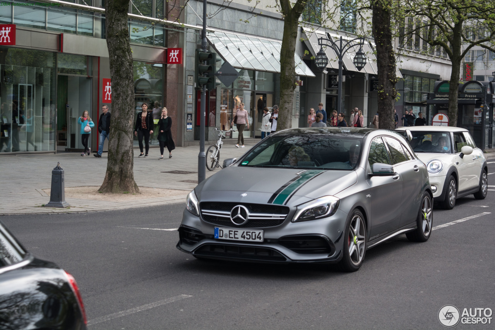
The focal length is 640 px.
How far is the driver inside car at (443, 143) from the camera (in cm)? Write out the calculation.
Edges: (444, 136), (444, 153)
Actual size ≈ 33.0 cm
Size in pixels = 153 - 136 = 17 px
Distance = focal length × actual size / size in pixels = 640 × 33.0 / 17 = 1242.4 cm
